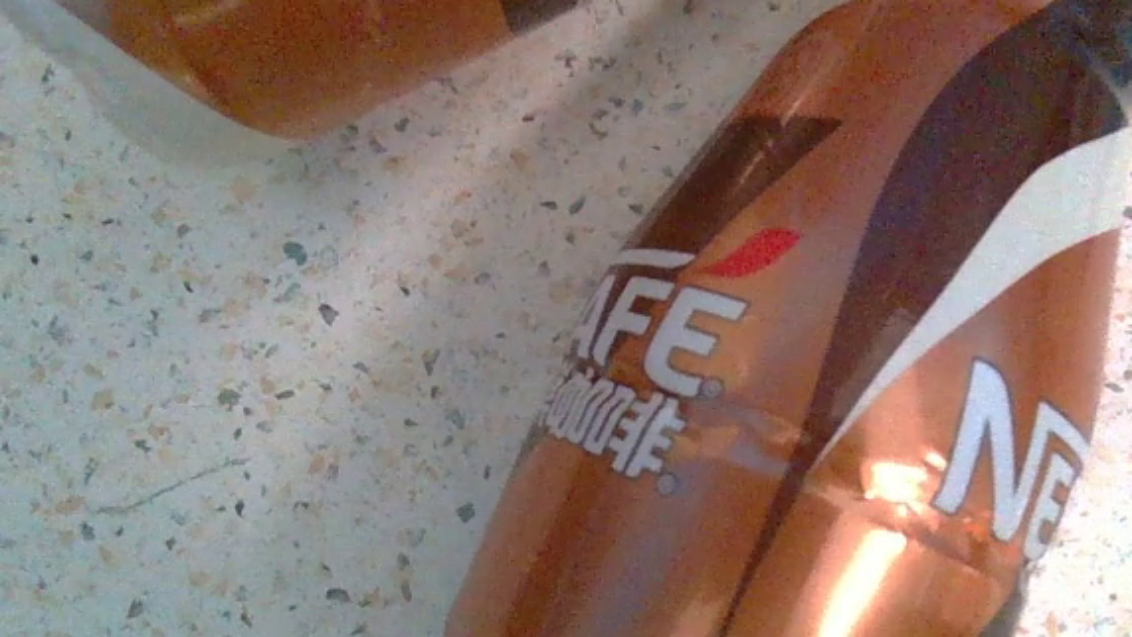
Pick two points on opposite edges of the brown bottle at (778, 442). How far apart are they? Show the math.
Actual size ≈ 4.6 cm
Edges: (573, 351), (1036, 558)
Size in the image = √((1036 − 573)² + (558 − 351)²) = 507 px
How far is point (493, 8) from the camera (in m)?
0.09
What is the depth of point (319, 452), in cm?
12.6
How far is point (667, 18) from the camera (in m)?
0.12
